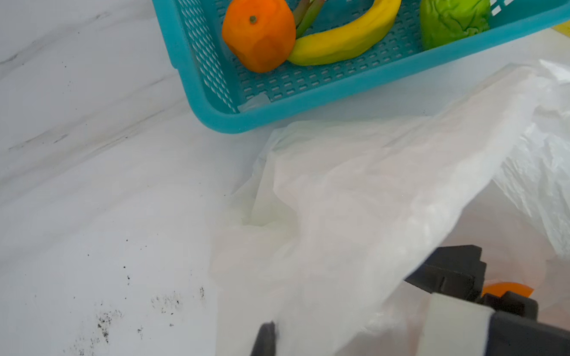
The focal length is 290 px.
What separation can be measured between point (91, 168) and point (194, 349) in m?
0.205

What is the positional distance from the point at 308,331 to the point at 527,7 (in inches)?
14.29

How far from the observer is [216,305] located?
11.39 inches

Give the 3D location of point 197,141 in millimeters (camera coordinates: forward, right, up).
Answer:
(315, -97, 38)

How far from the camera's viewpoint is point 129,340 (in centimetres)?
28.0

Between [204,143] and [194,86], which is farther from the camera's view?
[204,143]

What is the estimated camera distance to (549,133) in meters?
0.164

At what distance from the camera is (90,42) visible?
32.7cm

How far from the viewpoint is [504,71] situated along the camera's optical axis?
0.397 ft

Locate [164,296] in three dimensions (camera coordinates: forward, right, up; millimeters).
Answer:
(288, -121, -111)

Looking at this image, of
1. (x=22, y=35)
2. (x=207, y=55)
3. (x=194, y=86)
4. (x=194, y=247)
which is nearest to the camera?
(x=194, y=86)

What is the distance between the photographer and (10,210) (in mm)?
293

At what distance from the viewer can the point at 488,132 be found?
0.098 m

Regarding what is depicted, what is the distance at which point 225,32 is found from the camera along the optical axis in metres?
0.286

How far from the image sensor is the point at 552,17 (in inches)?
9.62

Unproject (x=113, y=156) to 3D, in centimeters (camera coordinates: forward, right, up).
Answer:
(30.7, -18.5, 2.2)

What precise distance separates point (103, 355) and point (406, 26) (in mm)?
467

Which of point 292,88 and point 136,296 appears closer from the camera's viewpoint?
point 136,296

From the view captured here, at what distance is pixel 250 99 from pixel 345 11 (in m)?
0.158

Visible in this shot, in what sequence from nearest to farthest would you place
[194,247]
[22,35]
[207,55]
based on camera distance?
[207,55] → [194,247] → [22,35]

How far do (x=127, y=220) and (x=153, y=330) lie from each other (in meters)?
0.106

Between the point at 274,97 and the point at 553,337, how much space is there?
28.7 cm

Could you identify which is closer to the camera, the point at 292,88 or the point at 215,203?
the point at 215,203
